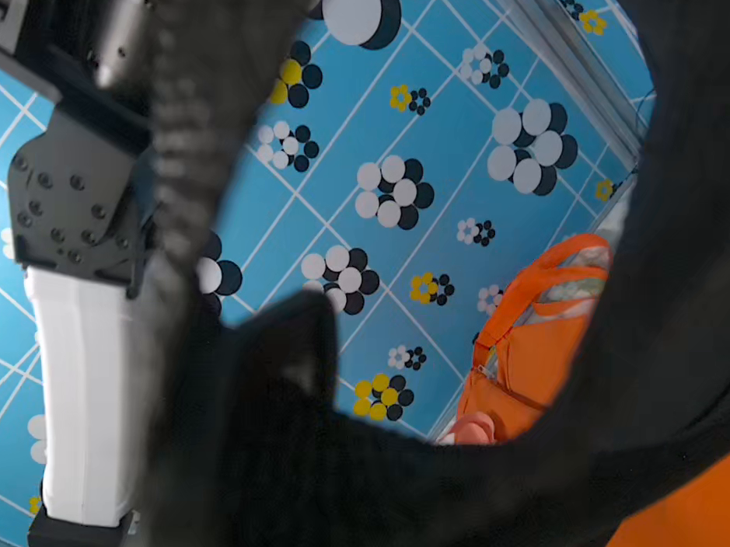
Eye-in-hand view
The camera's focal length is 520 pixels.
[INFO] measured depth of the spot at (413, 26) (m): 0.732
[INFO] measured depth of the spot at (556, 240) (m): 0.872
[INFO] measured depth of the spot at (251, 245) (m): 0.724
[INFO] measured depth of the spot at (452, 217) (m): 0.812
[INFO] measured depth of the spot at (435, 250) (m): 0.814
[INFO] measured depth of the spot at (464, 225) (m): 0.820
